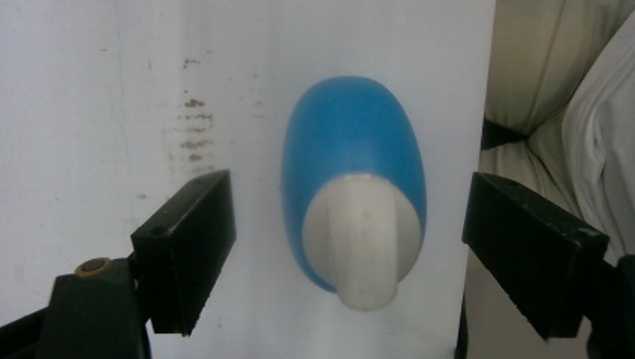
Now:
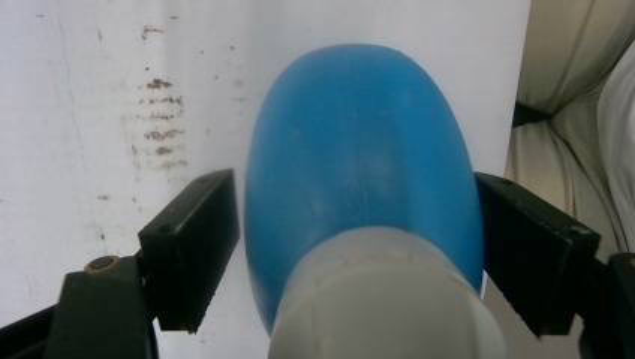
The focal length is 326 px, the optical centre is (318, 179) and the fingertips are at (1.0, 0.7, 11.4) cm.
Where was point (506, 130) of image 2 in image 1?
[477, 146]
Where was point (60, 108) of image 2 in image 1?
[113, 122]
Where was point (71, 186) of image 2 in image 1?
[115, 186]
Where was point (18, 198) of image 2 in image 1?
[71, 196]
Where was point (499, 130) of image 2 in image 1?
[471, 144]
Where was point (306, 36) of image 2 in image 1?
[314, 69]
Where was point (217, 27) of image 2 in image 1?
[243, 60]
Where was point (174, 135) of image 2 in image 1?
[204, 145]
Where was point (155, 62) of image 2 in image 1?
[192, 86]
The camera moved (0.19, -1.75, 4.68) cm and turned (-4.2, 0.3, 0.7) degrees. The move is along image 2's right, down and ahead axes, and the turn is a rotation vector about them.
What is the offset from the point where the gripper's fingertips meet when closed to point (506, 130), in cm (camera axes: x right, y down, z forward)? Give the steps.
Match in image 1: (477, 146)
Lens distortion: small
With the camera's turn undone = (477, 146) rotated by (4.2, -0.3, -0.7) degrees = (476, 120)
Parallax in x = 476 - 506 = -30 px
Pixels from centre = 476 - 318 = 158 px
Depth = (focal length × move right - pixels from centre × move ahead) / parallax = (326 × 0.19 - 158 × 4.68) / (-30) = (61.94 - 739.44) / (-30) = -677.5 / (-30) = 22.6 cm
Right of the camera ≈ 13.2 cm
Down from the camera ≈ -3.4 cm
From the fingertips = (right, down, depth) - fingertips = (13.2, -3.4, 22.6) - (1.0, 0.7, 11.4) = (12.2, -4.1, 11.2) cm
Is that point where the fingertips would close? no
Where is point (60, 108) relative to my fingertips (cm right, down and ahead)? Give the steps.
Match in image 1: (113, 122)
Lens distortion: small
With the camera's turn undone = (113, 122) rotated by (4.2, -0.3, -0.7) degrees = (107, 99)
Parallax in x = 107 - 60 = 47 px
Pixels from centre = 107 - 318 = -211 px
Depth = (focal length × move right - pixels from centre × move ahead) / parallax = (326 × 0.19 - (-211) × 4.68) / 47 = (61.94 - (-987.48)) / 47 = 1049.42 / 47 = 22.3 cm
Right of the camera ≈ -17.8 cm
Down from the camera ≈ -4.9 cm
From the fingertips = (right, down, depth) - fingertips = (-17.8, -4.9, 22.3) - (1.0, 0.7, 11.4) = (-18.8, -5.6, 10.9) cm
Is that point where the fingertips would close? no
